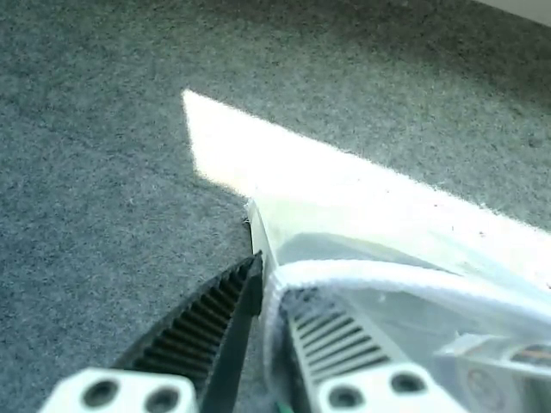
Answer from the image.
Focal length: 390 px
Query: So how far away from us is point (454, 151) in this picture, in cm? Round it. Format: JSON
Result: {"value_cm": 35}
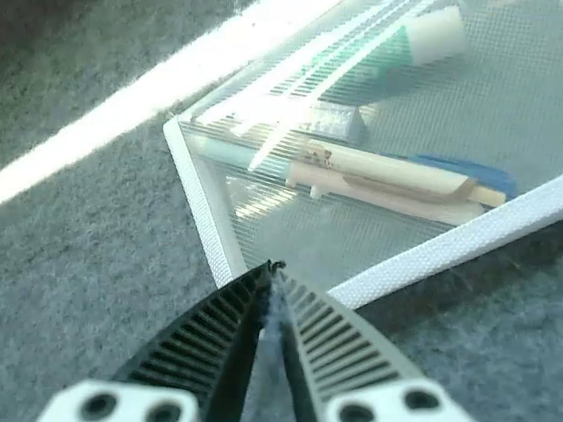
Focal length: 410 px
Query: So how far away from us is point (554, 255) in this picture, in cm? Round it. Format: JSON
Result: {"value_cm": 15}
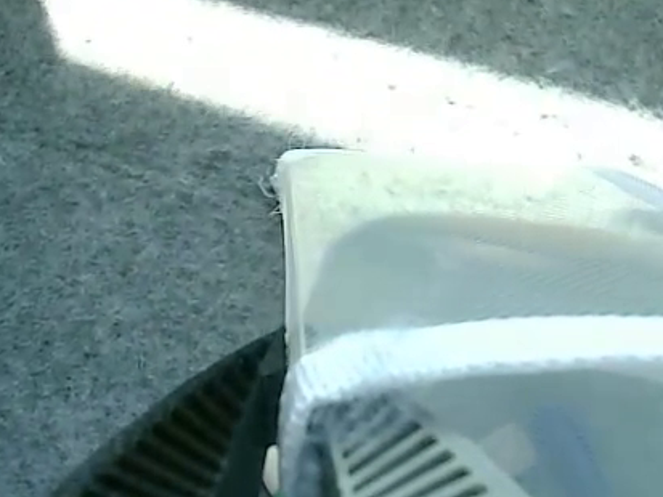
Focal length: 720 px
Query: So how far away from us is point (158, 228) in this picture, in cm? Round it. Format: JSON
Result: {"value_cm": 29}
